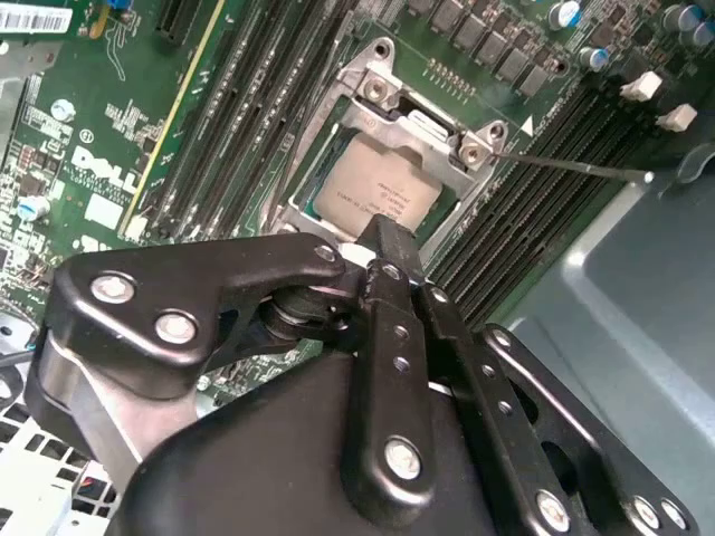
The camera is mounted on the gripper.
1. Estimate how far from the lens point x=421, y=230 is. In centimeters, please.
about 20.0 centimetres
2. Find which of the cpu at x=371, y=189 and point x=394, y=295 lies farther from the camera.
the cpu at x=371, y=189
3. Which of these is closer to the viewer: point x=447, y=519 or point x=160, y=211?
point x=447, y=519
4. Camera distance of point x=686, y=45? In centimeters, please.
about 16.9 centimetres
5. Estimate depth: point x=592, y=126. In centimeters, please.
about 18.1 centimetres
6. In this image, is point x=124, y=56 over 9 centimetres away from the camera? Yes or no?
yes
